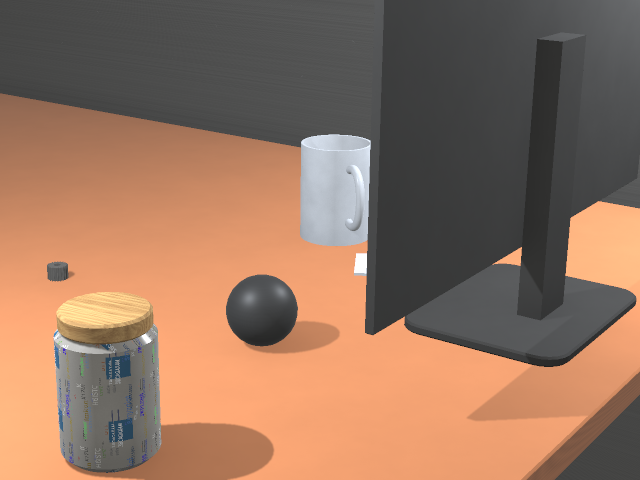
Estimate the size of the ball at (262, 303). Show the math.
Real size: about 6.5 cm
Opposite edges: (262, 274), (262, 345)
Size in pixels = 345 - 274 = 71 px
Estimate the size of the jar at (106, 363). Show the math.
Real size: about 13.2 cm
Opposite edges: (103, 292), (112, 471)
Size in pixels = sqrt((112 - 103)^2 + (471 - 292)^2) = 179 px
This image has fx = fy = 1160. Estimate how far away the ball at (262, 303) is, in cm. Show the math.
Depth = focal length * real size / size in pixels = 1160 * 6.5 / 71 = 106.2 cm
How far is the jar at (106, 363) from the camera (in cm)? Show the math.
Depth = focal length * real size / size in pixels = 1160 * 13.2 / 179 = 85.5 cm
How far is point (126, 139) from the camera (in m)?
1.863
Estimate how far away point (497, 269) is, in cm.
126.5
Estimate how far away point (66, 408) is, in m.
0.844
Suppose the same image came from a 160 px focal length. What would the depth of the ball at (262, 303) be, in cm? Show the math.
Depth = focal length * real size / size in pixels = 160 * 6.5 / 71 = 14.6 cm
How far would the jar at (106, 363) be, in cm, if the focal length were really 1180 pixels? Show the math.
Depth = focal length * real size / size in pixels = 1180 * 13.2 / 179 = 87.0 cm
